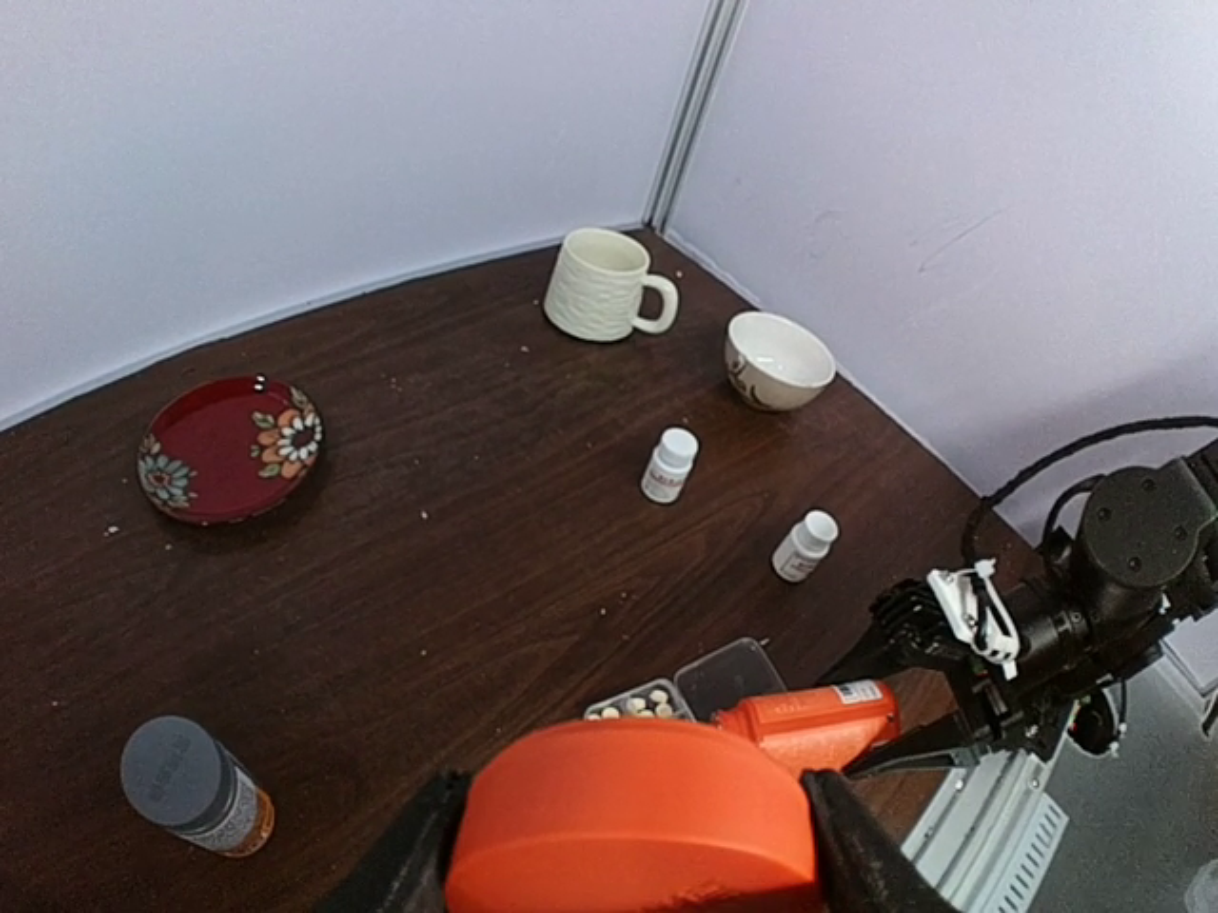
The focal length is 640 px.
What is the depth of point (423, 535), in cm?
45.4
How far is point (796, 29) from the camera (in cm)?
64.5
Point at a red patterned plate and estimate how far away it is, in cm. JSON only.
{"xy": [231, 447], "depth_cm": 44.6}
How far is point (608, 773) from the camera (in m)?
0.07
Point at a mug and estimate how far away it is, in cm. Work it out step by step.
Pixel: (594, 295)
Edges: (555, 271), (677, 310)
Apparent size = √((677 - 555)² + (310 - 271)²) = 128 px
Real size ≈ 13.0 cm
Distance = focal length · real size / apparent size = 640 · 13.0 / 128 = 65.0 cm
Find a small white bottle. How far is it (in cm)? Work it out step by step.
Pixel: (809, 541)
Edges: (778, 575), (831, 517)
Apparent size = √((831 - 778)² + (575 - 517)²) = 79 px
Real size ≈ 6.4 cm
Distance = focal length · real size / apparent size = 640 · 6.4 / 79 = 51.8 cm
